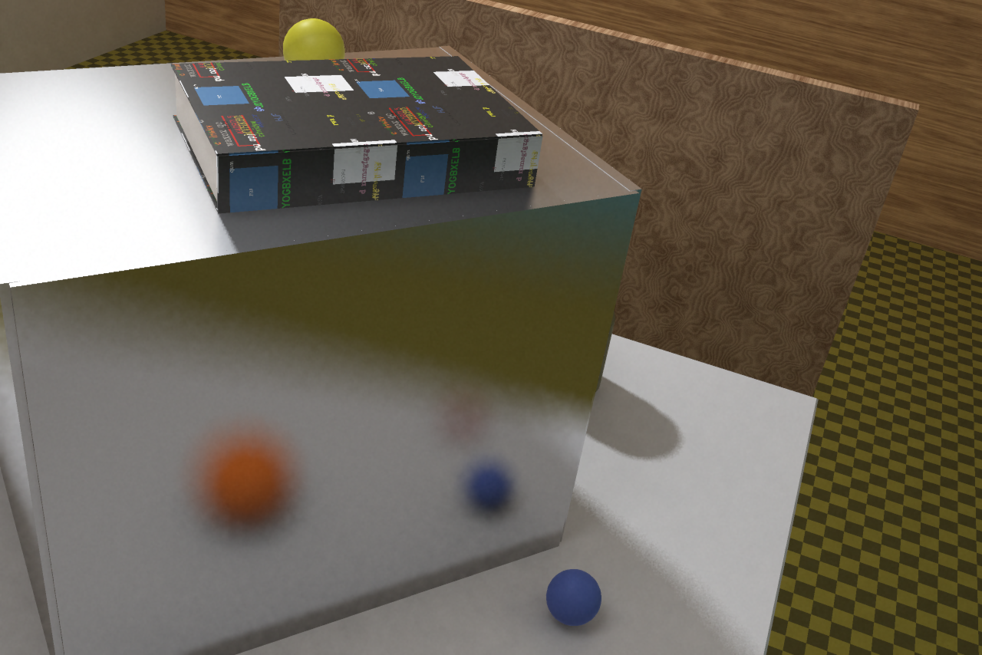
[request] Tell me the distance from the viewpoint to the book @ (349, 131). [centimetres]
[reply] 58.9
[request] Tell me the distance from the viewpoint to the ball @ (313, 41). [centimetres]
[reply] 70.7
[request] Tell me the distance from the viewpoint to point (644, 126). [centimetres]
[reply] 119.8
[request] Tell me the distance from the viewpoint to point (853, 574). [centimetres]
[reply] 214.0
